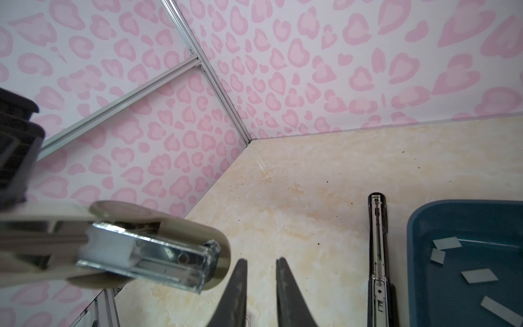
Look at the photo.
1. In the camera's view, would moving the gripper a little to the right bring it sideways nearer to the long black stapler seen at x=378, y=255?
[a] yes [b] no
a
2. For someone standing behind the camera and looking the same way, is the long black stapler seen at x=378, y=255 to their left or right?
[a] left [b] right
b
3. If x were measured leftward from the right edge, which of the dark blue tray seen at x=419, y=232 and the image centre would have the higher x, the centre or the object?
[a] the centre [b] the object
a
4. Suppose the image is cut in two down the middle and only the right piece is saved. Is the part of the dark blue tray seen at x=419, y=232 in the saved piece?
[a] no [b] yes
b
